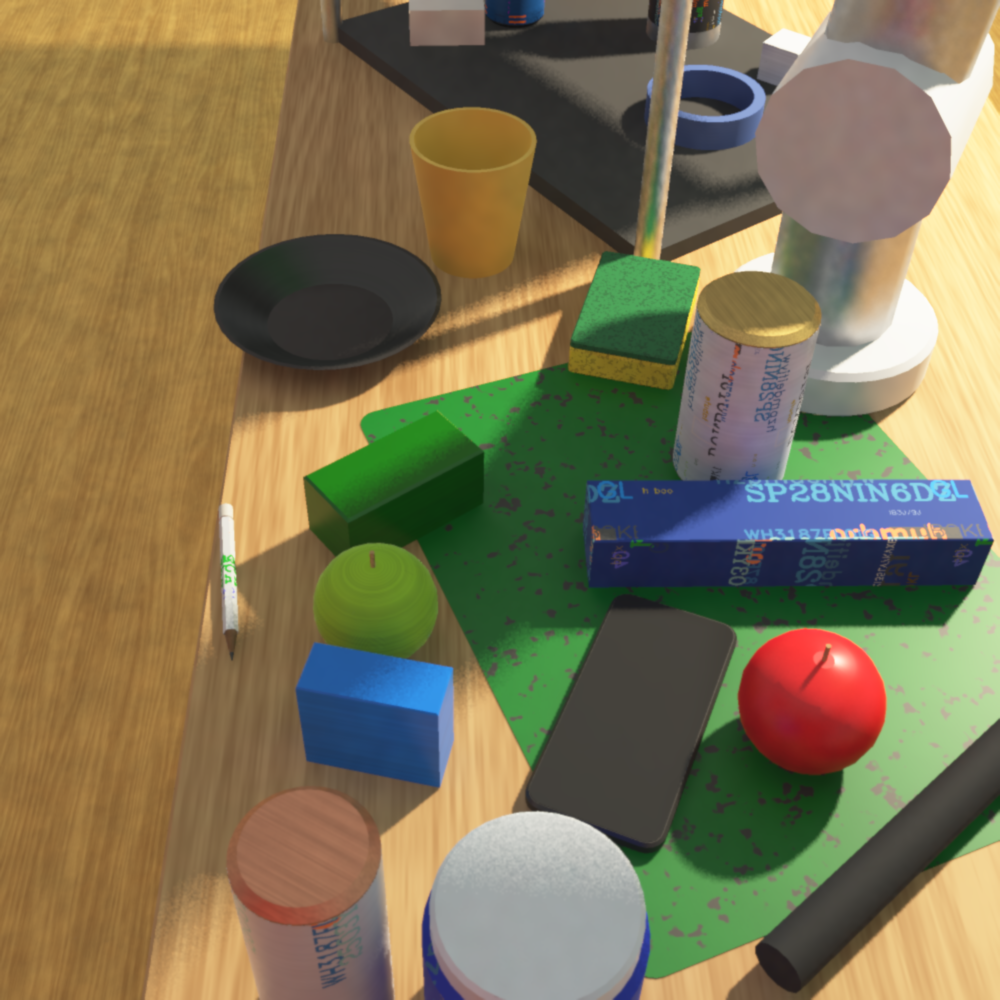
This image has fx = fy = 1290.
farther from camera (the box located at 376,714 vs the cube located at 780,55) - The cube.
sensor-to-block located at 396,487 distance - 69.4 centimetres.
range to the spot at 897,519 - 69.3 centimetres.
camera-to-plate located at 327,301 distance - 87.7 centimetres.
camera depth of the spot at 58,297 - 211.2 centimetres.
